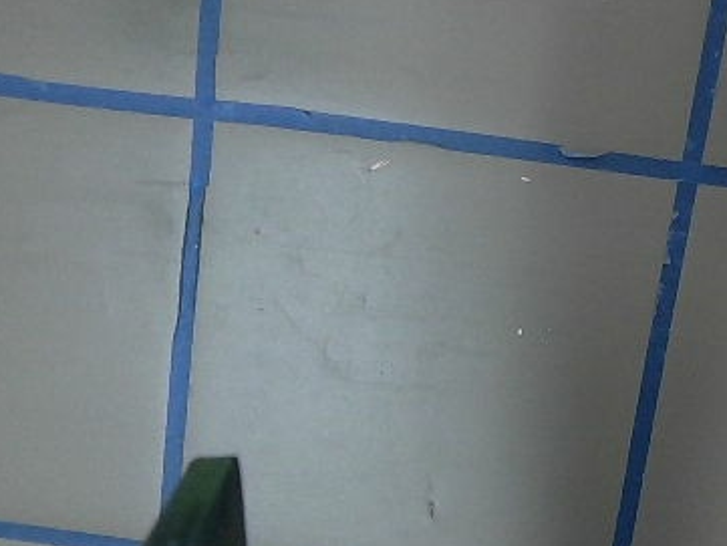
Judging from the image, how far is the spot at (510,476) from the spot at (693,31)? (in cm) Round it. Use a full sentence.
From the spot at (510,476) to the spot at (693,31) it is 24 centimeters.
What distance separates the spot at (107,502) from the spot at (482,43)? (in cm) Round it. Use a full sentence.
Measured in 3D, the distance from the spot at (107,502) to the spot at (482,43) is 31 centimeters.
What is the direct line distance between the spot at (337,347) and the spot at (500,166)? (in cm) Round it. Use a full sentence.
A string stretched from the spot at (337,347) to the spot at (500,166) would measure 12 centimeters.
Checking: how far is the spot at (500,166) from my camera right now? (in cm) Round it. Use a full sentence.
The z-distance from the camera to the spot at (500,166) is 46 centimeters.
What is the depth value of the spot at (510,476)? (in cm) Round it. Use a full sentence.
Seen from the camera, the spot at (510,476) lies at a depth of 49 centimeters.
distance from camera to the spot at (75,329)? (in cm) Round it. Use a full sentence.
In this image, the depth of the spot at (75,329) is roughly 50 centimeters.
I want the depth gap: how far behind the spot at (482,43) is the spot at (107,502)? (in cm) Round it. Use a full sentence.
How much farther the spot at (107,502) is than the spot at (482,43) from the camera: 7 centimeters.
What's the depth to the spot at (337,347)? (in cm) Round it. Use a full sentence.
The estimated depth of the spot at (337,347) from the camera is 49 centimeters.
